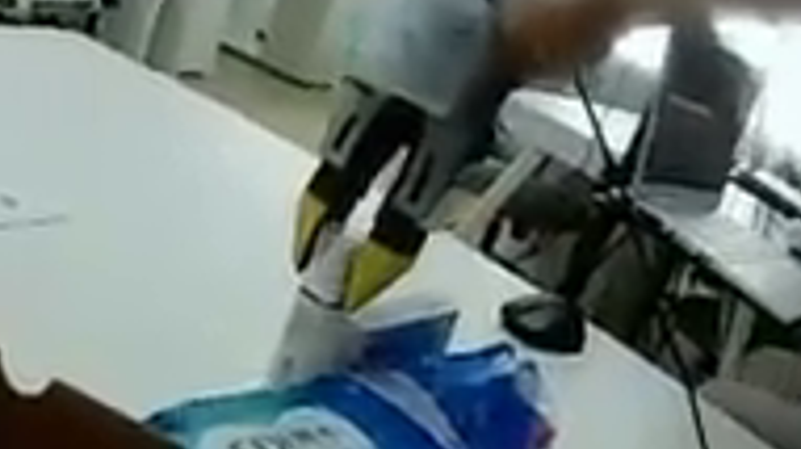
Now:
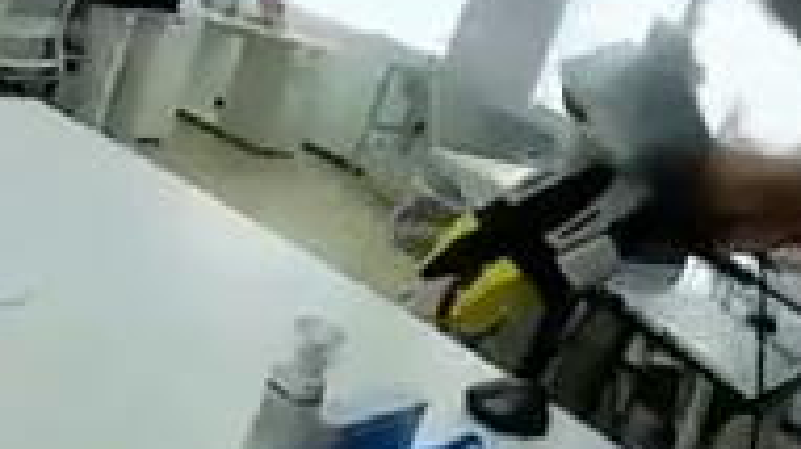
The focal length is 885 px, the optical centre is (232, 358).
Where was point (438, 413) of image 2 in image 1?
[470, 323]
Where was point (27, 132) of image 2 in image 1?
[64, 61]
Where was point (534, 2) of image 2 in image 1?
out of view
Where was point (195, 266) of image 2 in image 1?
[232, 187]
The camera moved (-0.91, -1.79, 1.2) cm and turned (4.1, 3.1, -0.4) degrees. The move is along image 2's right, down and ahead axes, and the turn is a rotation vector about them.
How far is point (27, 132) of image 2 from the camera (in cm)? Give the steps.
Match in image 1: (64, 61)
Lens distortion: too large to triangulate
Depth by eye ≈ 111.9 cm
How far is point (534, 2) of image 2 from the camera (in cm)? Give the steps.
Match in image 1: out of view, so can't triangulate
Depth by eye ≈ 416.3 cm
